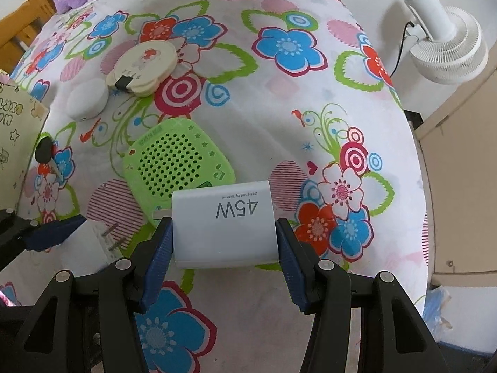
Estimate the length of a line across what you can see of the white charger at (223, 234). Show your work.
Real span ≈ 4.4 cm
Endpoints: (219, 186), (227, 267)
Span in pixels = √((227 − 219)² + (267 − 186)²) = 81 px
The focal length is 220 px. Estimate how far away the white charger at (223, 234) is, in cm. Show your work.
Depth = focal length × real span / span in pixels = 220 × 4.4 / 81 = 12.0 cm
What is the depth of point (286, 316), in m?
0.12
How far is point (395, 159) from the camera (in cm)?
15.0
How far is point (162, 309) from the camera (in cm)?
12.8
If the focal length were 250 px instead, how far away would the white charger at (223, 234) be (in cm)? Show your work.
Depth = focal length × real span / span in pixels = 250 × 4.4 / 81 = 13.6 cm
